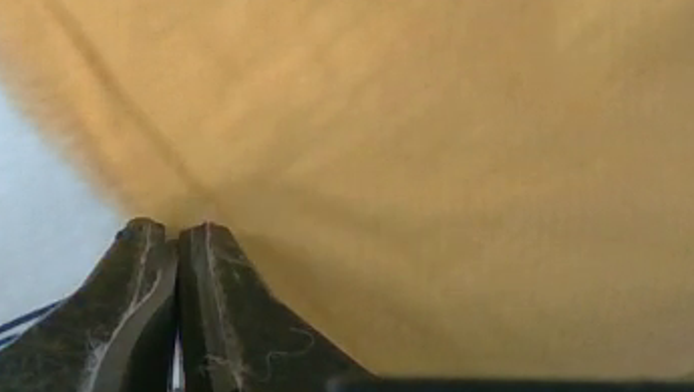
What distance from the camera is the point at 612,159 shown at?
17.8 centimetres

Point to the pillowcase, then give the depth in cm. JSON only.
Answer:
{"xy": [473, 11], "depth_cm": 16.8}

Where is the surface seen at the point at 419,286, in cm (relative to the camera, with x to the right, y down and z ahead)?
(1.3, 1.6, 16.8)

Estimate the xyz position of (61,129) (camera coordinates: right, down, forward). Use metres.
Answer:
(-0.056, -0.013, 0.164)

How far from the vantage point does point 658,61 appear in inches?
7.05

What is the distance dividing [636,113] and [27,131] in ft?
0.39

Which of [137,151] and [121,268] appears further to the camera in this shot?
[137,151]

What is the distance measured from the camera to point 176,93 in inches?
6.25

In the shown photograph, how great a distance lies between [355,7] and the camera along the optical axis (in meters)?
0.16

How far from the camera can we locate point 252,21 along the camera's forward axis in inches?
6.28

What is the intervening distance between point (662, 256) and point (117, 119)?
0.11 metres

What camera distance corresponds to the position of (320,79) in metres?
0.16

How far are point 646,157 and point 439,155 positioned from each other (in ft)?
0.14

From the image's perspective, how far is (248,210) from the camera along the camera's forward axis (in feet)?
0.53

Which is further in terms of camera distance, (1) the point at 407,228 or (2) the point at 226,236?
(1) the point at 407,228

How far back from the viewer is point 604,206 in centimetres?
17.7

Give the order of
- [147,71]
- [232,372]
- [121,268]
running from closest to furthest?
[232,372] < [121,268] < [147,71]

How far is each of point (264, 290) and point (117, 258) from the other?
23mm
